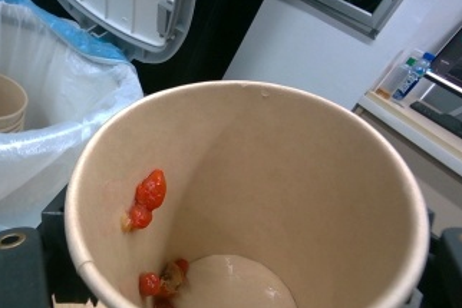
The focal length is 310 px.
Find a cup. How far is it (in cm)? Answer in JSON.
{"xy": [293, 176], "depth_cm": 12.0}
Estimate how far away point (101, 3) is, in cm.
27.7
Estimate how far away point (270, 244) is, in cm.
14.9
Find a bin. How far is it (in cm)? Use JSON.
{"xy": [72, 92], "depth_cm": 30.9}
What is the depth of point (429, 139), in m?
1.104
